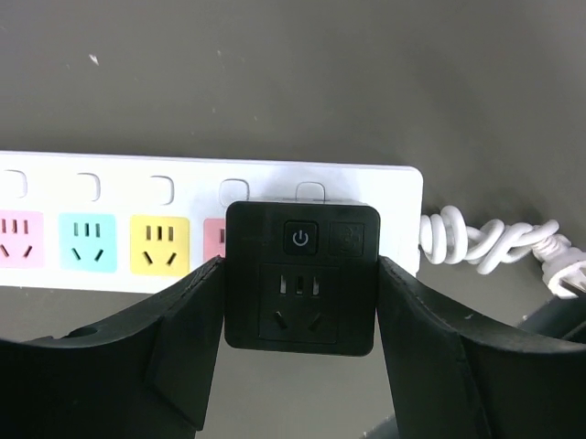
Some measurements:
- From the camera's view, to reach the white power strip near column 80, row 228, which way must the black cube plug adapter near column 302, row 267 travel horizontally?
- left
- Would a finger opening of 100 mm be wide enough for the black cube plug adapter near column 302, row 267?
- yes
